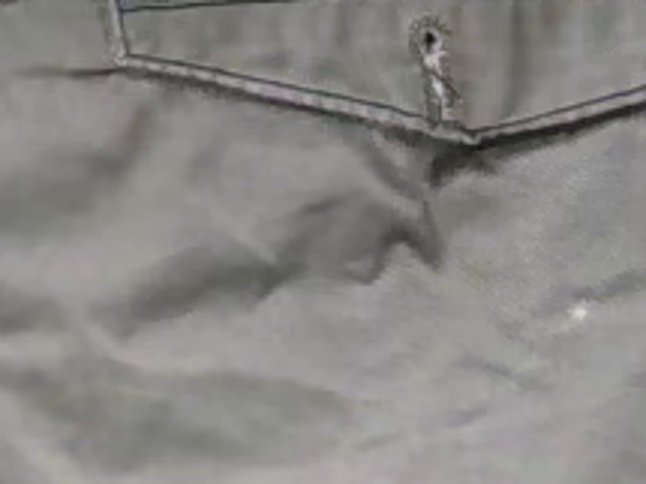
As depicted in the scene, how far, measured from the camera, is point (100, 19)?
0.191 metres

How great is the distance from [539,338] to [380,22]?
0.070 meters

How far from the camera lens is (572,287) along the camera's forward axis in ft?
0.624

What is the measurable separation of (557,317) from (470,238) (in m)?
0.023

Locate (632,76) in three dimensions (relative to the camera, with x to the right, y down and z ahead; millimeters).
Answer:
(54, -29, 171)

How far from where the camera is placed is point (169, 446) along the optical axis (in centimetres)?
23.1

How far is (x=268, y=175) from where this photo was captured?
0.196m

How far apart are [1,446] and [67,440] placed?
2.0 cm

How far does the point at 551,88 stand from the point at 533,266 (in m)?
0.035

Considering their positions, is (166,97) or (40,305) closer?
(166,97)

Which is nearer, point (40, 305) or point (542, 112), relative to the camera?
point (542, 112)

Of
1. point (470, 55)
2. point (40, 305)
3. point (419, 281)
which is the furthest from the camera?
point (40, 305)

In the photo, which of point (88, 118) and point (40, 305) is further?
point (40, 305)

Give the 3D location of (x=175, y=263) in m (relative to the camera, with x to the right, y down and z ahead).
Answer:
(-0.032, 0.004, 0.210)

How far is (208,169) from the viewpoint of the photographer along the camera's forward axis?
0.652 ft

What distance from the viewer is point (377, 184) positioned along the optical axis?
19.1 cm

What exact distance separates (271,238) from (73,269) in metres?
0.048

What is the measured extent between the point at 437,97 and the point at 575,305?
0.049 metres

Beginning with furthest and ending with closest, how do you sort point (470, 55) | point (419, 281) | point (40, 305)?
point (40, 305), point (419, 281), point (470, 55)

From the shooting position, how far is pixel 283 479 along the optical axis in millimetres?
227

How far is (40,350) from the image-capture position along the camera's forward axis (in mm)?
229

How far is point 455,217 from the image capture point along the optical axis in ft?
0.623

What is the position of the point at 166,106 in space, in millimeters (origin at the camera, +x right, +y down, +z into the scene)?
(-32, -27, 195)
